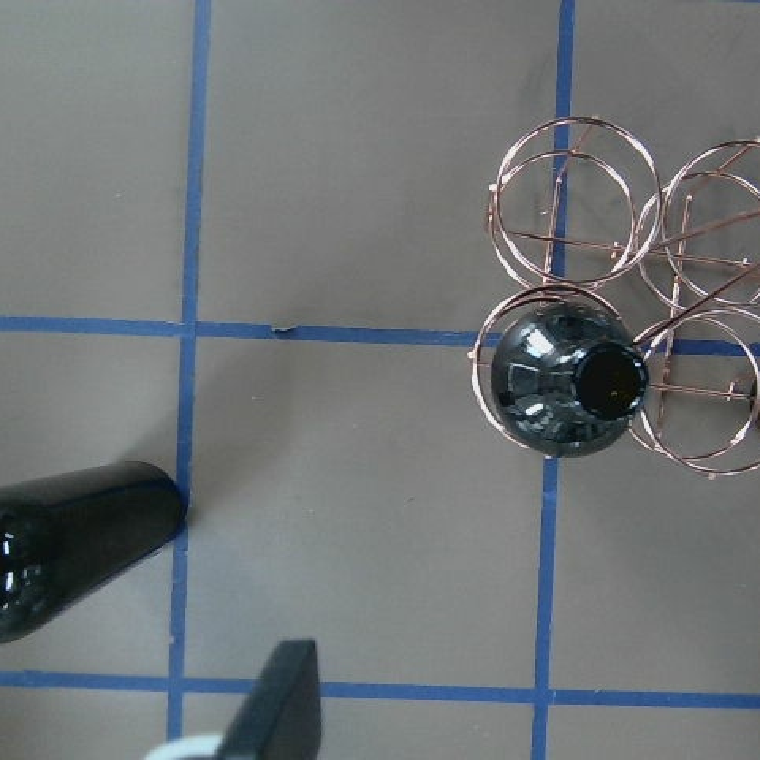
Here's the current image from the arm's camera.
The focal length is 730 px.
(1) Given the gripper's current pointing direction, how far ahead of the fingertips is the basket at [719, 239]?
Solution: about 339 mm
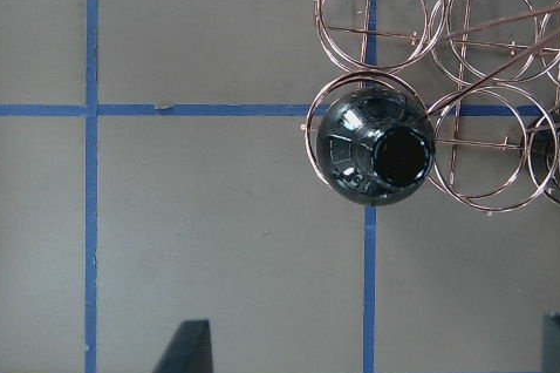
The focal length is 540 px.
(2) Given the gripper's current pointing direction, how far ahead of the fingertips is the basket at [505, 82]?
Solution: about 299 mm
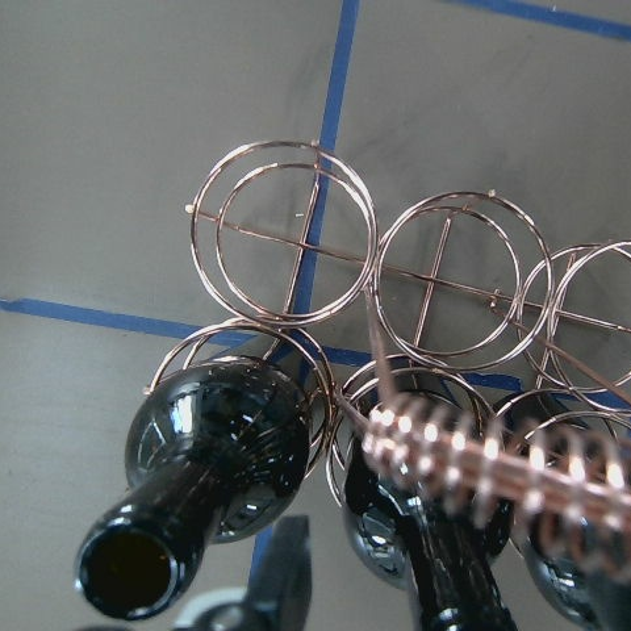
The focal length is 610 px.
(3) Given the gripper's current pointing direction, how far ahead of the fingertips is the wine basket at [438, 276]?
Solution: about 244 mm
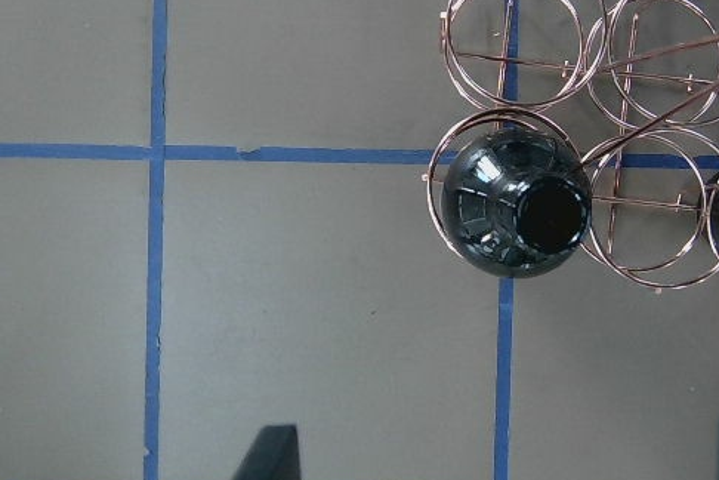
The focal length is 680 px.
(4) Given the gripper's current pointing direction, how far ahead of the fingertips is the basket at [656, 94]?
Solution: about 324 mm
